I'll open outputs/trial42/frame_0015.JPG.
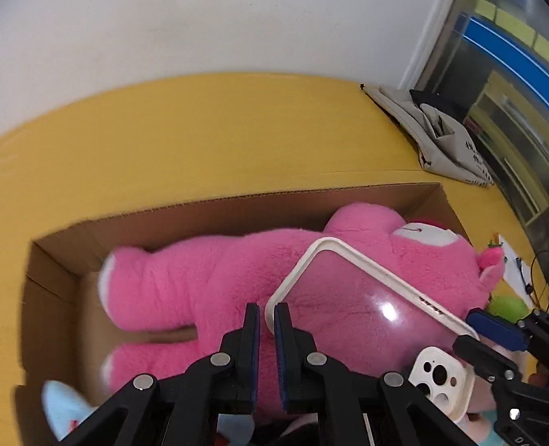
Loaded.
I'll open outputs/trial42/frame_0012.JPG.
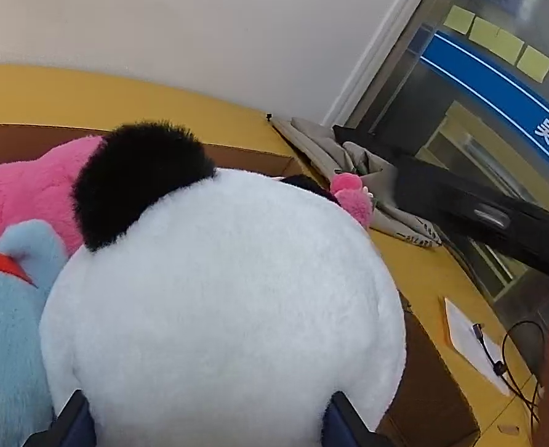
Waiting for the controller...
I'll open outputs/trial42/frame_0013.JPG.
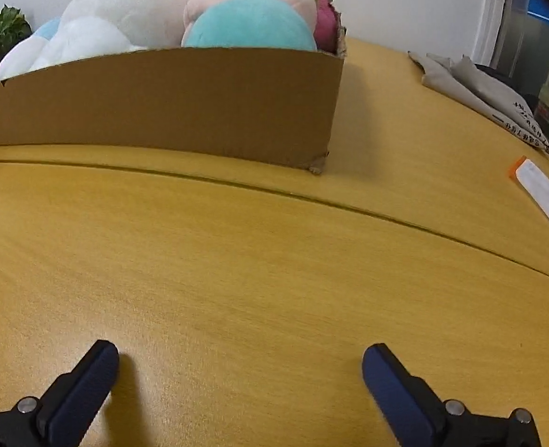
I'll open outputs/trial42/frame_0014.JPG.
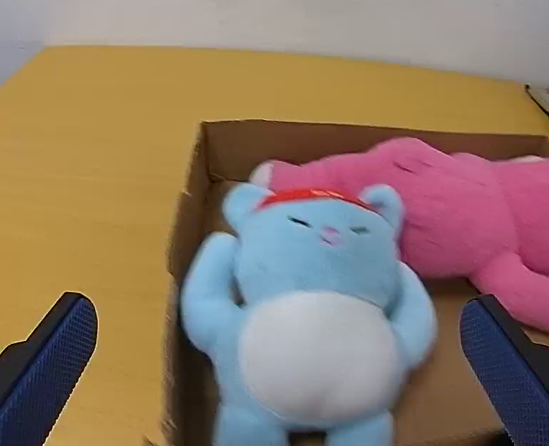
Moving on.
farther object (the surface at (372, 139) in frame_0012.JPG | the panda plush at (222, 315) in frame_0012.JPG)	The surface at (372, 139) in frame_0012.JPG.
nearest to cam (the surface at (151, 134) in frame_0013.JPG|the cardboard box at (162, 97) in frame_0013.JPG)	The cardboard box at (162, 97) in frame_0013.JPG.
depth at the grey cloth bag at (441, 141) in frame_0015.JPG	44 centimeters.
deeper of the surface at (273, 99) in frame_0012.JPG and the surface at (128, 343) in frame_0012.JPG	The surface at (273, 99) in frame_0012.JPG.
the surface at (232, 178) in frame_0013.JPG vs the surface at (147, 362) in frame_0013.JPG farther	The surface at (232, 178) in frame_0013.JPG.
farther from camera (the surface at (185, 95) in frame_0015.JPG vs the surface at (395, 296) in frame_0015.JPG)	The surface at (185, 95) in frame_0015.JPG.
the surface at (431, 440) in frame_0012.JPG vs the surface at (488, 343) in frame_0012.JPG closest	The surface at (431, 440) in frame_0012.JPG.
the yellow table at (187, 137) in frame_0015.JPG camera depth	37 centimeters.
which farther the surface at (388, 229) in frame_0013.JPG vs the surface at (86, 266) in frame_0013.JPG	The surface at (388, 229) in frame_0013.JPG.
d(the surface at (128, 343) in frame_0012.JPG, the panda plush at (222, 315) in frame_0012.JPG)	3 centimeters.
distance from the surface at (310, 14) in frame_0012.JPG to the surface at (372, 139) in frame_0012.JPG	33 centimeters.
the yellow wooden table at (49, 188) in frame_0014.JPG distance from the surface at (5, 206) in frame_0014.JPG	6 centimeters.
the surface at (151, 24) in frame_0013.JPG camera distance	17 centimeters.
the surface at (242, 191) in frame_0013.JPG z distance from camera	18 centimeters.
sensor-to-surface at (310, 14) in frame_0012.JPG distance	77 centimeters.
